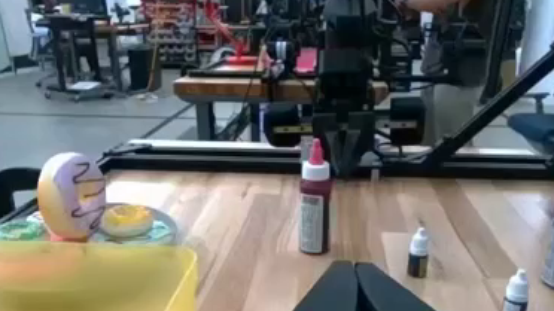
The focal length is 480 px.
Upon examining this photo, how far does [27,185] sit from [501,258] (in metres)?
0.612

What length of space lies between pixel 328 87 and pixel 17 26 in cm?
449.2

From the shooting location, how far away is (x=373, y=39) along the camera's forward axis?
0.562 metres

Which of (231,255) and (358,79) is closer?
(231,255)

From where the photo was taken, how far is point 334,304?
0.258 feet

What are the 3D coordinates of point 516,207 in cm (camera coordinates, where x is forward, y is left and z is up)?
(53.5, -27.8, -6.0)

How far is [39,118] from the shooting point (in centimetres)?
362.8

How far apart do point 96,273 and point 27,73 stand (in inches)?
204.74

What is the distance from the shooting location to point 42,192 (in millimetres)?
442

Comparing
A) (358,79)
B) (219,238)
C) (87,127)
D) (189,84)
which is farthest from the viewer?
(87,127)

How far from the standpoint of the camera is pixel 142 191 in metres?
0.597

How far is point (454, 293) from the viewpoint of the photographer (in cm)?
37.8

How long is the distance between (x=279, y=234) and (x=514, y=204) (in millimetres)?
285

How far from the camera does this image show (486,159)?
0.683 meters

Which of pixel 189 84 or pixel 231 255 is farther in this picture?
pixel 189 84

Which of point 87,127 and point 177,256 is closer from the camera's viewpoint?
point 177,256

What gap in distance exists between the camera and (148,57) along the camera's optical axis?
4010 millimetres

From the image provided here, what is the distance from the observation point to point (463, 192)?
0.582 m

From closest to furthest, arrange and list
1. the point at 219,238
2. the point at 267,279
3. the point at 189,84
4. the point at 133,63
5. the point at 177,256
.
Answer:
the point at 177,256 → the point at 267,279 → the point at 219,238 → the point at 189,84 → the point at 133,63

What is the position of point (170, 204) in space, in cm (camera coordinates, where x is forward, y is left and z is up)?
(55.8, 12.0, -5.7)

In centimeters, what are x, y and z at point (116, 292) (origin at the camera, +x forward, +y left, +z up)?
(38.8, 12.8, -11.0)

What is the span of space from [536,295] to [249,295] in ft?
0.777

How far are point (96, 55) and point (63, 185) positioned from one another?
404.2 cm
